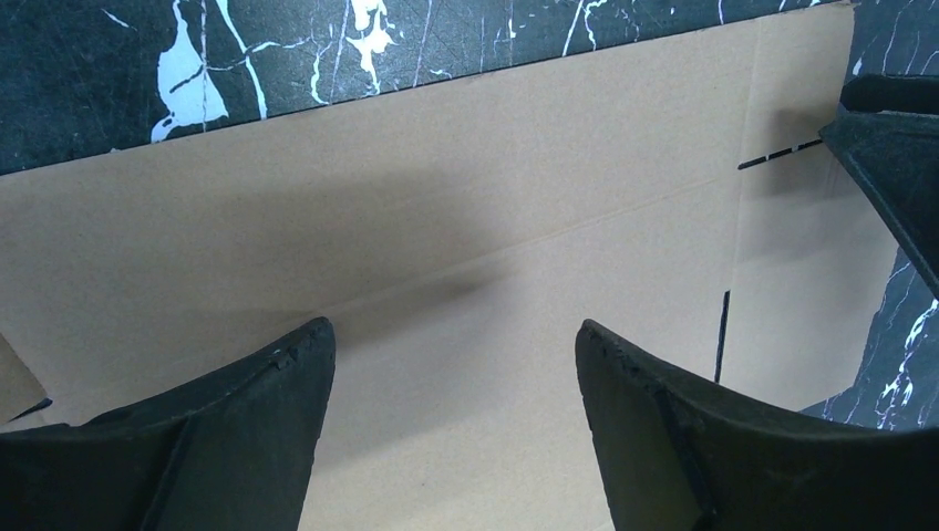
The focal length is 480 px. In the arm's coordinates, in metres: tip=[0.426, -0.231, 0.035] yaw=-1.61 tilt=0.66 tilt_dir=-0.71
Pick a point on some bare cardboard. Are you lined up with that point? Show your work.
Bare cardboard: at (443, 243)
Spot straight below the gripper: (432, 305)
Gap right in the picture: about 0.004 m
Gap up in the picture: about 0.022 m
Picture right, in the arm's axes = (cos(yaw), sin(yaw)) = (cos(-1.61), sin(-1.61)) = (-0.039, -0.999)
Picture up, in the arm's axes = (-sin(yaw), cos(yaw)) = (0.999, -0.039)
Move = gap right * picture right + gap up * picture up = 0.004 * (-0.039, -0.999) + 0.022 * (0.999, -0.039) = (0.022, -0.005) m
Target = tip + move = (0.426, -0.231) + (0.022, -0.005) = (0.448, -0.236) m
Distance to move = sqrt(0.022^2 + (-0.005)^2) = 0.023 m
Lined up (within 0.02 m)? 0.023 >= 0.02, so no
